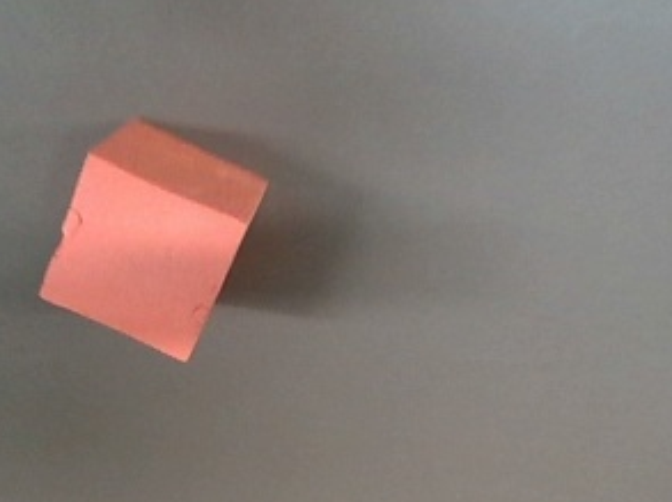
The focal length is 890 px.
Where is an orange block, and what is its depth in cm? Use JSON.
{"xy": [159, 214], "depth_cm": 31.0}
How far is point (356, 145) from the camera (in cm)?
35.5
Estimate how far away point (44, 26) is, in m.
0.345
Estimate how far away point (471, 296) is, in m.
0.377
